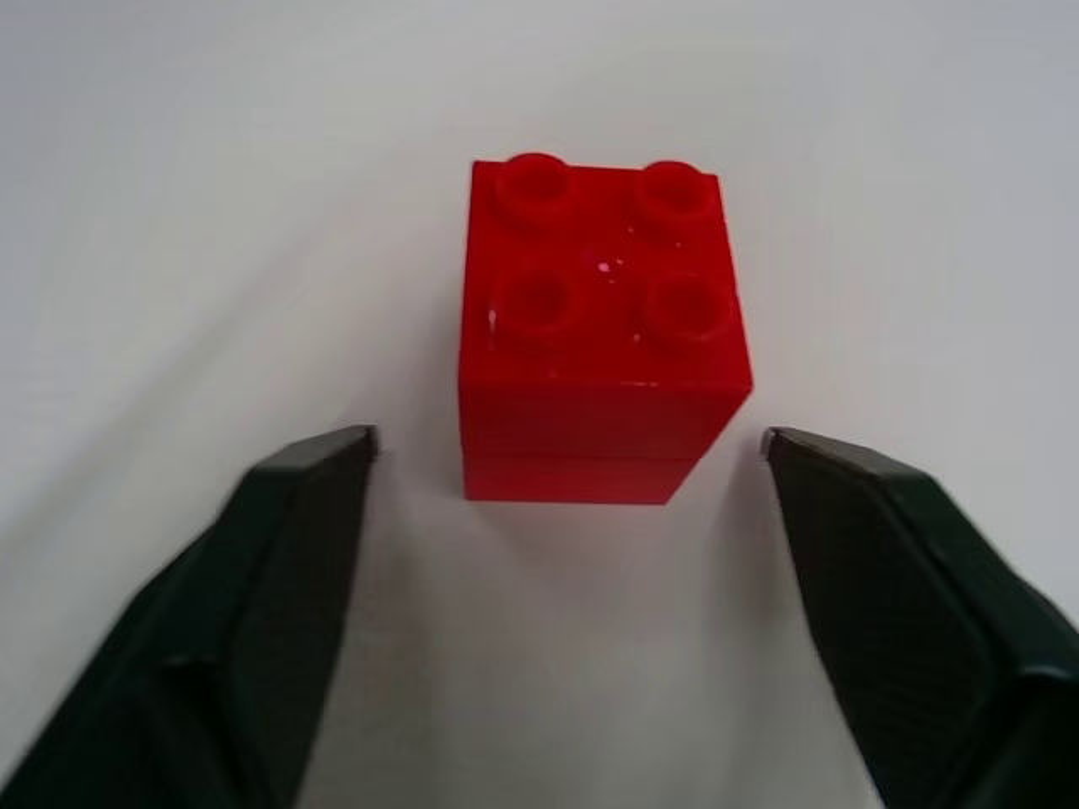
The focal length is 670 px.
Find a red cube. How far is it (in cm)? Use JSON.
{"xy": [604, 353], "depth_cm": 7.5}
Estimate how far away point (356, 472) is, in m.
0.091
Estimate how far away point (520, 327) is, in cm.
7.2
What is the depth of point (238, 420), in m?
0.104
